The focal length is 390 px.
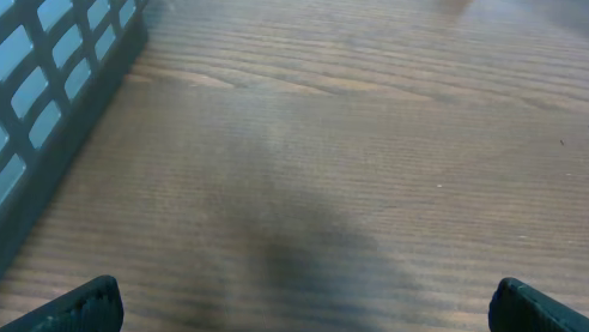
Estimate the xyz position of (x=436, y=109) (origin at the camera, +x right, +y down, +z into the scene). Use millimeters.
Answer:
(111, -44, 301)

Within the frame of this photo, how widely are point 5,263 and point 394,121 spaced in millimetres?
253

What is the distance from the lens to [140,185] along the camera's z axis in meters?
0.242

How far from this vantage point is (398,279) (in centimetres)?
21.7

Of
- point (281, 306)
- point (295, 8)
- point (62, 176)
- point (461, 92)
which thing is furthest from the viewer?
point (295, 8)

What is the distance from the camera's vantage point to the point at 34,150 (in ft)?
0.628

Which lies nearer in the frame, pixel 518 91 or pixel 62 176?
pixel 62 176

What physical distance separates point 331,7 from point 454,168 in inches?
8.08

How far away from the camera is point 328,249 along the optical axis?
0.738 ft

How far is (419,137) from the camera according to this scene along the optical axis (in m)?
0.283

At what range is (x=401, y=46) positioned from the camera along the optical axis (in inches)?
13.67

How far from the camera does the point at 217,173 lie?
0.825ft

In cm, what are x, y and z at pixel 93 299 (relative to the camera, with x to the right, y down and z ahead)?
(-4.6, 3.0, 9.0)

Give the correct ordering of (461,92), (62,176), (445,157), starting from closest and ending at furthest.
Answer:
(62,176), (445,157), (461,92)

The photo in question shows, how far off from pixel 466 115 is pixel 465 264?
0.127 meters

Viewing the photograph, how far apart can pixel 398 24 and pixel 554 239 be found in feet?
0.761

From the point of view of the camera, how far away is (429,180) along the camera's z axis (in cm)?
26.0

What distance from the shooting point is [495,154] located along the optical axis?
0.912 ft

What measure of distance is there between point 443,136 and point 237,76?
0.164m

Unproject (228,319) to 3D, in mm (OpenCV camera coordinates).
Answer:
(-34, 78, 198)

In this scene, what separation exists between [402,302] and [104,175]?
0.192m

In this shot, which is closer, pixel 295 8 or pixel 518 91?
pixel 518 91

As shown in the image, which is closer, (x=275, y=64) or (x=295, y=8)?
(x=275, y=64)
